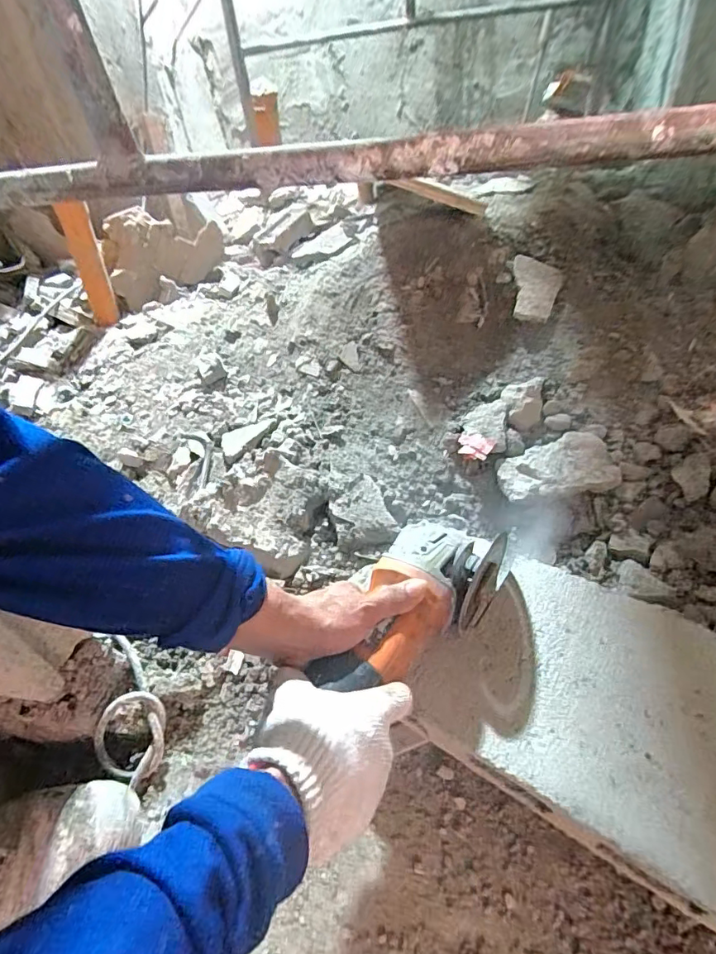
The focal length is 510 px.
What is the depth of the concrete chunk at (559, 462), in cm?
68.6
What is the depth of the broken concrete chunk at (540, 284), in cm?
80.8
